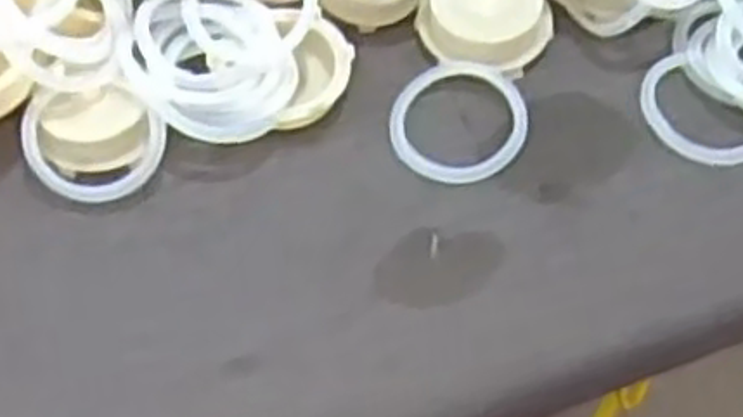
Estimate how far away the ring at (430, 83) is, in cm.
47.8
